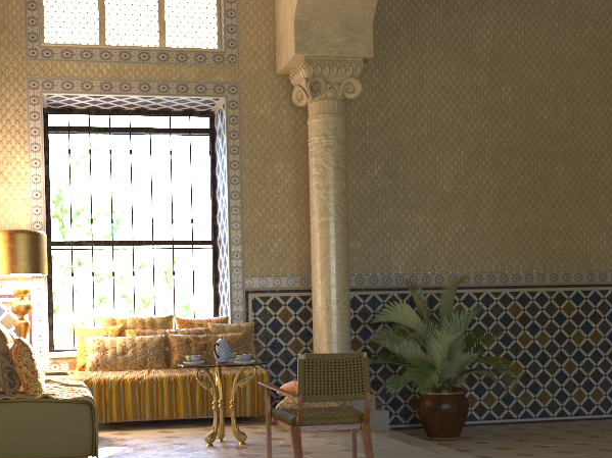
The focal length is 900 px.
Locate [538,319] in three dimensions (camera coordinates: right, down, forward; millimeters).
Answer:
(3892, 1543, 15523)

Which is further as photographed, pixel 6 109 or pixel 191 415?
pixel 6 109

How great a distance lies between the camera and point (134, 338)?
42.6 feet

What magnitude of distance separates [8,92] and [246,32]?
12.5 feet

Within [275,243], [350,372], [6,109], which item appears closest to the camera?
[350,372]

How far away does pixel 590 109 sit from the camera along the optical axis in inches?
635

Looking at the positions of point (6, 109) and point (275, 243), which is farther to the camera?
point (275, 243)

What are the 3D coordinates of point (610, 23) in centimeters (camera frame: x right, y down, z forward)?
(514, -345, 1640)

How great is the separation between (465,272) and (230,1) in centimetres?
578

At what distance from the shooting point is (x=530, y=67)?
15902mm

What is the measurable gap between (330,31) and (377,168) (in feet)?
7.91

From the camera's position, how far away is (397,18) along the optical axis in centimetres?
1531

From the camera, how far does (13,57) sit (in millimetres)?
13549

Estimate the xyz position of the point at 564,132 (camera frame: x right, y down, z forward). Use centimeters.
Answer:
(433, -160, 1597)

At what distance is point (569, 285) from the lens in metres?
15.7

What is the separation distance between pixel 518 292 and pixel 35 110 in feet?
27.4

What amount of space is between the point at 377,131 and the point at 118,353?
220 inches

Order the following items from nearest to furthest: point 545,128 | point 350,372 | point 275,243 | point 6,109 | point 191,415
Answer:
point 350,372 < point 191,415 < point 6,109 < point 275,243 < point 545,128

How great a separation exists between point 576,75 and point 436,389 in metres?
6.16

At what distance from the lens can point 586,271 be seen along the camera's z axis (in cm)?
1584

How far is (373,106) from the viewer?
15063 millimetres

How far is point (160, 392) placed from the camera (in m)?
12.3

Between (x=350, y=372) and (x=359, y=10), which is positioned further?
(x=359, y=10)
